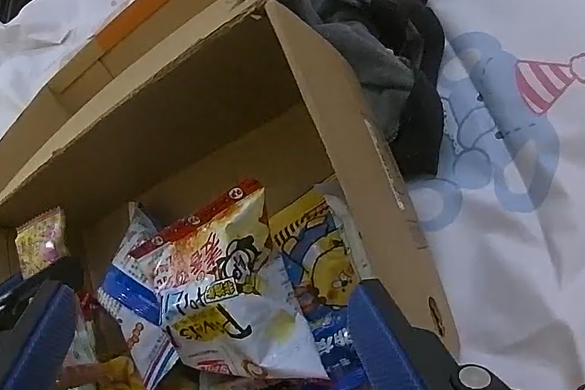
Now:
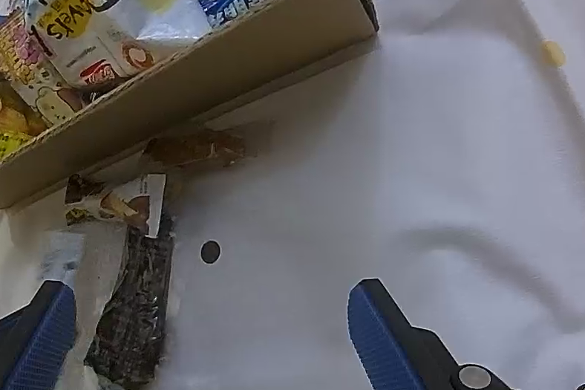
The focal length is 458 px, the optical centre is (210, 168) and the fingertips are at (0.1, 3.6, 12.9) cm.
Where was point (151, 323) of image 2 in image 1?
out of view
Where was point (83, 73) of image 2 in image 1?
[201, 362]
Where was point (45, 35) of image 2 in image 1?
[177, 335]
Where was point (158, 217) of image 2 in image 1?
out of view
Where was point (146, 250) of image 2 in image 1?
out of view
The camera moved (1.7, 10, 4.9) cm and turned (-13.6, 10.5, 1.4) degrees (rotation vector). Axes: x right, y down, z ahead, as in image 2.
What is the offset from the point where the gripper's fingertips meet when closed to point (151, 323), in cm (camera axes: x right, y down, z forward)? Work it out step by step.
In image 1: out of view, so can't triangulate
Estimated depth ≈ 20.7 cm
Right of the camera ≈ -2.8 cm
Down from the camera ≈ 7.4 cm
From the fingertips = (right, down, depth) − fingertips = (-2.8, 7.4, 20.7) − (0.1, 3.6, 12.9) = (-2.9, 3.8, 7.8) cm
Would the fingertips close on that exact spot? no
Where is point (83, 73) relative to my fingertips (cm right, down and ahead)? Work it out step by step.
In image 1: (201, 362)
Lens distortion: too large to triangulate
Estimated depth ≈ 20.6 cm
Right of the camera ≈ -6.0 cm
Down from the camera ≈ -4.5 cm
From the fingertips = (right, down, depth) − fingertips = (-6.0, -4.5, 20.6) − (0.1, 3.6, 12.9) = (-6.1, -8.1, 7.7) cm
Would the fingertips close on that exact spot? no
